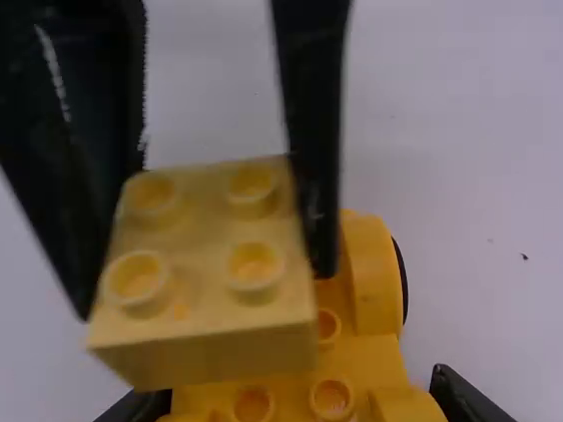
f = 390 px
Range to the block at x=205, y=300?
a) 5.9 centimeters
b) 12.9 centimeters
a

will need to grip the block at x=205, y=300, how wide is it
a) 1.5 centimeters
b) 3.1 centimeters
b

